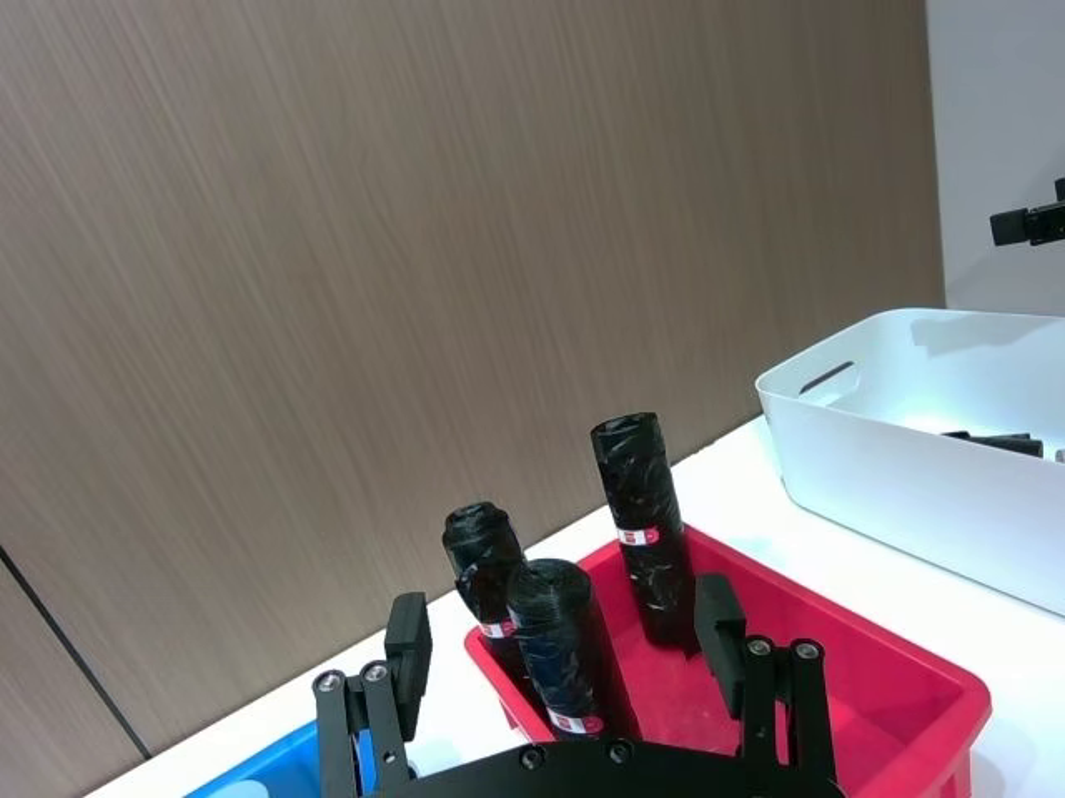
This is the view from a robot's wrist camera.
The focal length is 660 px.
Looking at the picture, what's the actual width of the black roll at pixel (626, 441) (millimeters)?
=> 44
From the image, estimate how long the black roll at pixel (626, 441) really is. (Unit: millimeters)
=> 162
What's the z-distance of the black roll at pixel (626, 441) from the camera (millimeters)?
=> 419
